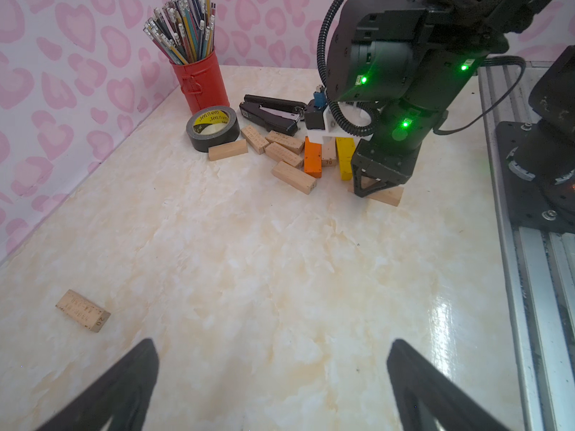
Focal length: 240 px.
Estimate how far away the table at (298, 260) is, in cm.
35.3
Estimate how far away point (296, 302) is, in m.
0.299
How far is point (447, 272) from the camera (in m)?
0.294
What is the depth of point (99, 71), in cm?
50.6
